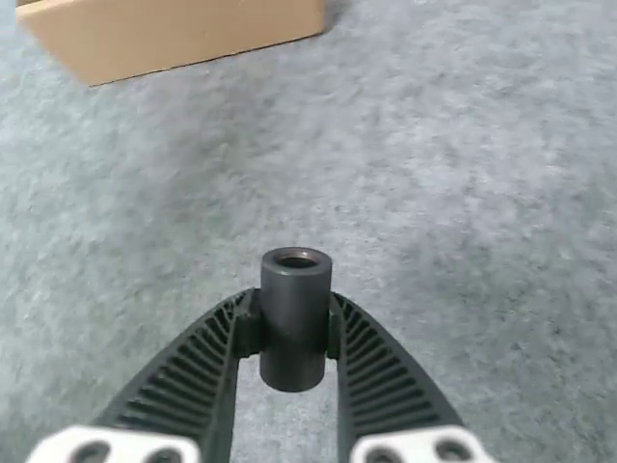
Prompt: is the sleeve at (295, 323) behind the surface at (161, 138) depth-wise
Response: No.

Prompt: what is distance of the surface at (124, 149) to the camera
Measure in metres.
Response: 0.294 metres.

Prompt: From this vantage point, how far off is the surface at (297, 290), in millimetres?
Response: Approximately 116 millimetres.

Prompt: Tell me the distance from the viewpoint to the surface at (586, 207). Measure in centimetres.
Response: 22.1 centimetres, roughly.

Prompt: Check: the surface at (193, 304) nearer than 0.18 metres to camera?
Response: No.

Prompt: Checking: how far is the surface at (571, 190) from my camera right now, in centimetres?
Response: Looks like 22.6 centimetres.

